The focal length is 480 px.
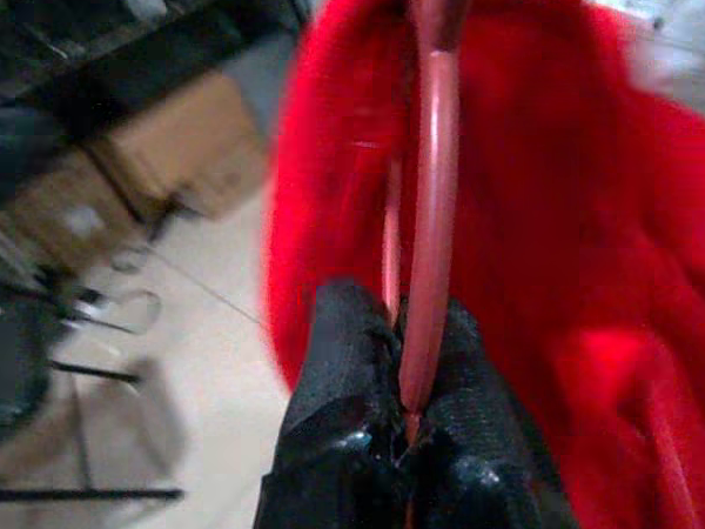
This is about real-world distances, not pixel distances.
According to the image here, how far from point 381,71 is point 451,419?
8.0cm

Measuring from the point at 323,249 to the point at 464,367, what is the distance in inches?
2.29

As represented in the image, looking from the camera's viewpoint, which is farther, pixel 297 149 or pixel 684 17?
pixel 684 17

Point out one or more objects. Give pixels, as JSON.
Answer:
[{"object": "red hanger", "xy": [430, 220]}]

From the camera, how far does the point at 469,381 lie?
0.209ft

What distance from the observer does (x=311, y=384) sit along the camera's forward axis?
0.213ft

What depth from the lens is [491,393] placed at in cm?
6.3

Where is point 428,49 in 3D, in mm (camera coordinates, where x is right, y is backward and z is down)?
(10, -62, -28)

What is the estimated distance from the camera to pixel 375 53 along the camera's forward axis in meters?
0.10

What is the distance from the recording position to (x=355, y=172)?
11.5 cm

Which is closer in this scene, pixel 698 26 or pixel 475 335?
pixel 475 335

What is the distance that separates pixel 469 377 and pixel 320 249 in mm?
60

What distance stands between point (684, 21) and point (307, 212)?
0.46 meters

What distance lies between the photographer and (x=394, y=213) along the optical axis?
4.46 inches

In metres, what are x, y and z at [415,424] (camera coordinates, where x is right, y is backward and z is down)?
(0.008, -0.063, 0.021)

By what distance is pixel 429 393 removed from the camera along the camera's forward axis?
0.06 m

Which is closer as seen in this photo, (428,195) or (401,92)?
(428,195)

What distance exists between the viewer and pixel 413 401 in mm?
64
